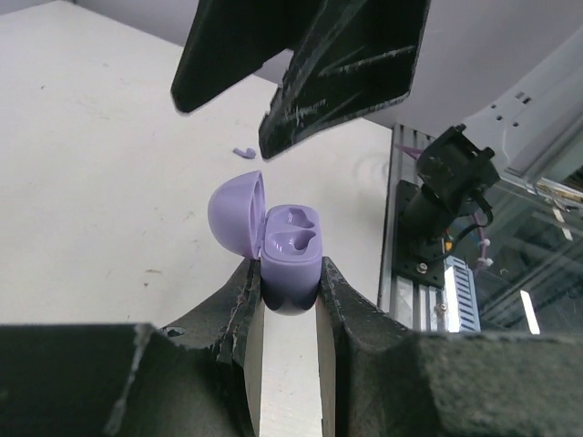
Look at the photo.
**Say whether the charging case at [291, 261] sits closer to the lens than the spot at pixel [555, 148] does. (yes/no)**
yes

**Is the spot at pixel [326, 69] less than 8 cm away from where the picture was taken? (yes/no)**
no

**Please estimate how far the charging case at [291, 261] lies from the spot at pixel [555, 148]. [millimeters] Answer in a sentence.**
The distance from the charging case at [291, 261] to the spot at pixel [555, 148] is 791 mm.

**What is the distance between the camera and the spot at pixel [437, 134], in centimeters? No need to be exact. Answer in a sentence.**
The spot at pixel [437, 134] has a depth from the camera of 75 cm.

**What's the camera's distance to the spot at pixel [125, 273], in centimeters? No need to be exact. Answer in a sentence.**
In this image, the depth of the spot at pixel [125, 273] is roughly 34 cm.

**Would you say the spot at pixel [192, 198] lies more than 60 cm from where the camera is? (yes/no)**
no

